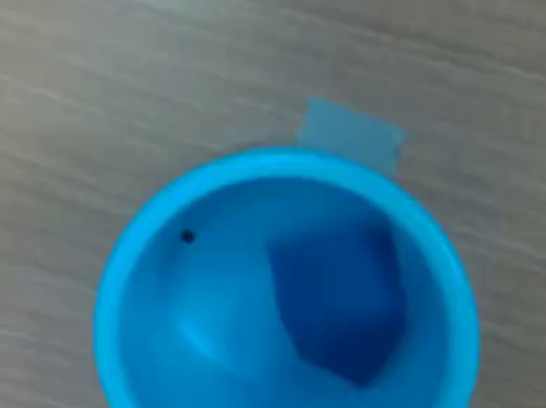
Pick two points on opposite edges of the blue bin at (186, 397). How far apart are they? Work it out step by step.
Real size ≈ 9.9 cm
Edges: (94, 328), (478, 328)
Size in pixels = 478 − 94 = 384 px
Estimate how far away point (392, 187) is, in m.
0.215
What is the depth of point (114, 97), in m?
0.289
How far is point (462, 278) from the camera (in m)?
0.216
